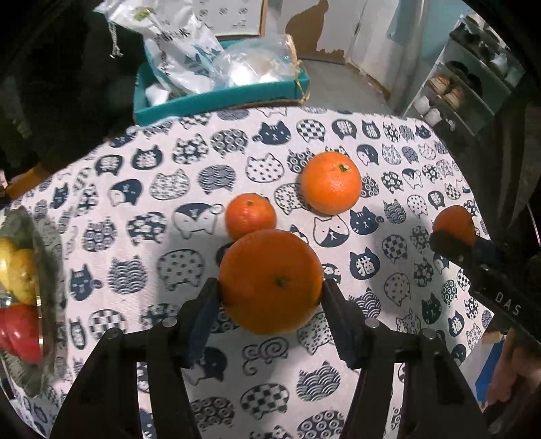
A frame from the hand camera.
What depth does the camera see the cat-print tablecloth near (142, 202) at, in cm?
18.1 centimetres.
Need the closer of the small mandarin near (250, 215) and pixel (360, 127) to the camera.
The small mandarin near (250, 215) is closer.
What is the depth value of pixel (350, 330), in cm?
Maybe 7.1 centimetres.
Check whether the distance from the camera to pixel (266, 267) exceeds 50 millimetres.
yes
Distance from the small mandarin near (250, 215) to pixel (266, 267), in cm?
Looks like 6.6 centimetres.
